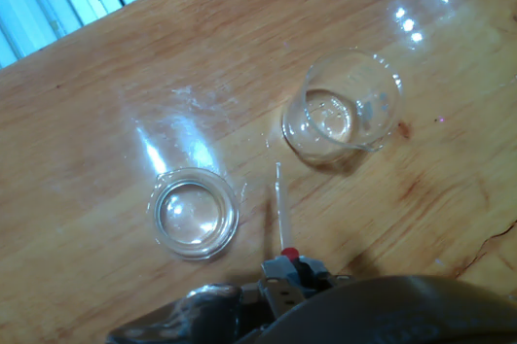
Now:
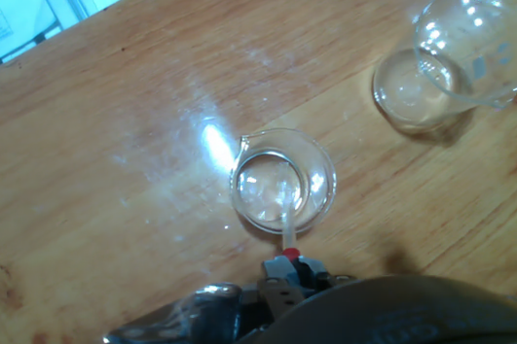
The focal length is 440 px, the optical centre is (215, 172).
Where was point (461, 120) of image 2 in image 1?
[359, 153]
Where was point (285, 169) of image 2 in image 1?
[206, 197]
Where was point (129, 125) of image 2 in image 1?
[64, 157]
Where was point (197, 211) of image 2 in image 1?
[127, 235]
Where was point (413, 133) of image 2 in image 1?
[317, 164]
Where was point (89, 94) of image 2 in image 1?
[26, 128]
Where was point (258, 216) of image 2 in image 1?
[181, 240]
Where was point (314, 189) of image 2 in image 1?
[229, 216]
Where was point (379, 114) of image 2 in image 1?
[288, 147]
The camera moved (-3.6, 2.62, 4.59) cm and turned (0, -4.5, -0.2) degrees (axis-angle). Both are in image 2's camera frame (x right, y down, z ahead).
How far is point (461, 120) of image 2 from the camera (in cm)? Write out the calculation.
Match in image 1: (359, 153)
Lens distortion: small
Corrected for the turn = (359, 153) rotated by (0, 4.5, 0.2) degrees = (398, 153)
Shift in x = 398 - 461 = -63 px
Pixels from centre = 398 - 215 = 183 px
Depth = (focal length * move right - pixels from centre * move ahead) / shift = (440 * (-3.6) - 183 * 4.59) / (-63) = (-1584 - 839.97) / (-63) = -2423.97 / (-63) = 38.5 cm
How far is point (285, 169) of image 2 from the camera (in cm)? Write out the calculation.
Match in image 1: (206, 197)
Lens distortion: small
Corrected for the turn = (206, 197) rotated by (0, 4.5, 0.2) degrees = (241, 197)
Shift in x = 241 - 285 = -44 px
Pixels from centre = 241 - 215 = 26 px
Depth = (focal length * move right - pixels from centre * move ahead) / shift = (440 * (-3.6) - 26 * 4.59) / (-44) = (-1584 - 119.34) / (-44) = -1703.34 / (-44) = 38.7 cm
